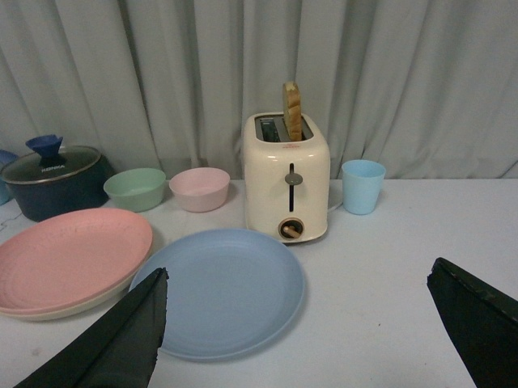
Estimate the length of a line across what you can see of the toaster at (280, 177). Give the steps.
Physical size ≈ 12.4 cm
Endpoints: (244, 177), (329, 177)
Apparent size = 329 - 244 = 85 px
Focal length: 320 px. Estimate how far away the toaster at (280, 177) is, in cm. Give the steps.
Depth = focal length * physical size / apparent size = 320 * 12.4 / 85 = 46.7 cm
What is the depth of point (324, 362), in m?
0.348
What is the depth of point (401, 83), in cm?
57.8
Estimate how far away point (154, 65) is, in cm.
57.8
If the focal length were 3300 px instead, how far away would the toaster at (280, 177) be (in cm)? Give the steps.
Depth = focal length * physical size / apparent size = 3300 * 12.4 / 85 = 481.4 cm
